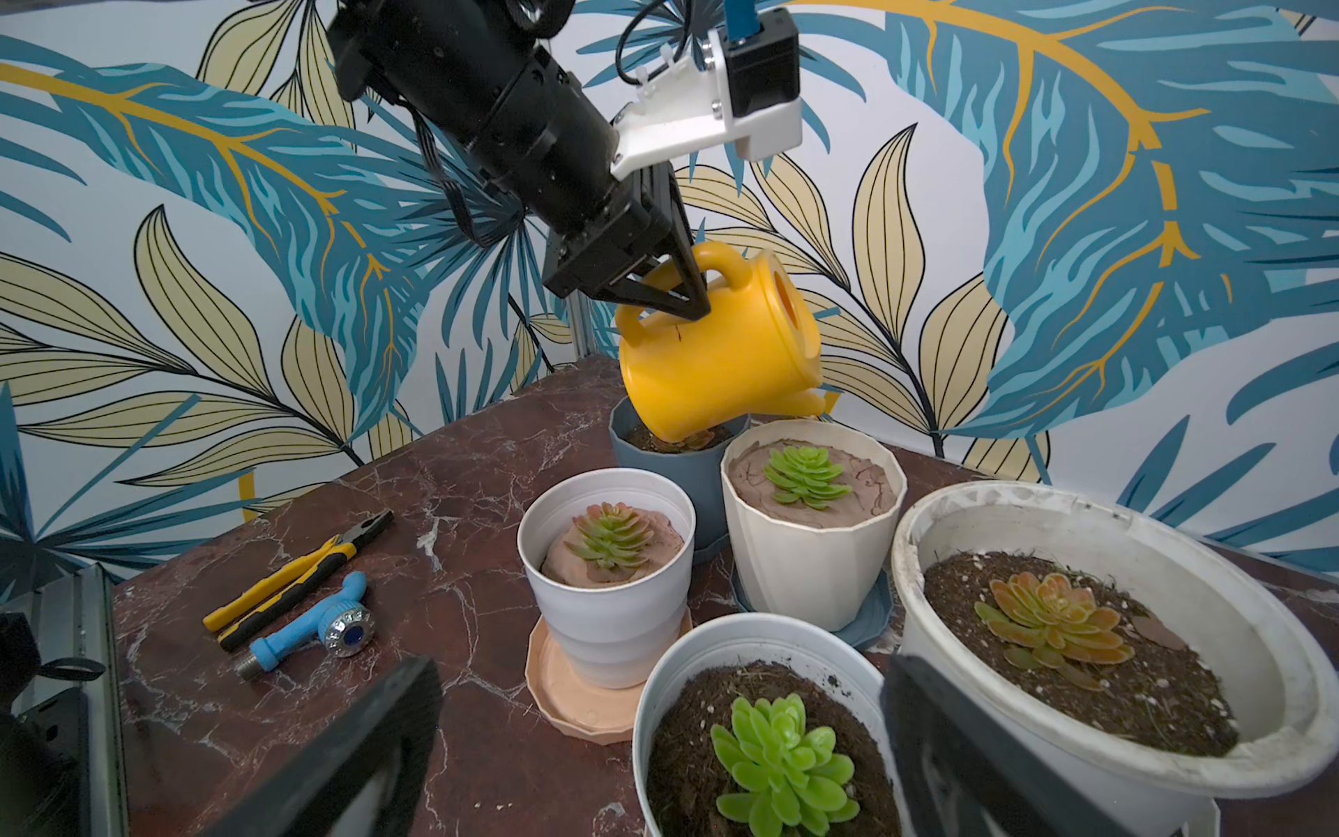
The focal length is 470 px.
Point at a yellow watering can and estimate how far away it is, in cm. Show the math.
Pixel: (717, 363)
Edges: (619, 355), (816, 320)
Size in the image = sqrt((816 - 619)^2 + (355 - 320)^2) = 200 px
Real size ≈ 14.1 cm
Distance = focal length * real size / size in the image = 470 * 14.1 / 200 = 33.1 cm
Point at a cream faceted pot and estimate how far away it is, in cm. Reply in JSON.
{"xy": [811, 559], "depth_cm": 32.3}
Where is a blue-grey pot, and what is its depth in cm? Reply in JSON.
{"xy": [652, 463], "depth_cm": 40.5}
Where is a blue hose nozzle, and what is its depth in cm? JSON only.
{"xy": [312, 631], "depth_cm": 41.8}
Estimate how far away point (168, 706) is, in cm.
38.7
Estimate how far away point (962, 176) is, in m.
0.483
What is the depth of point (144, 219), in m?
0.499
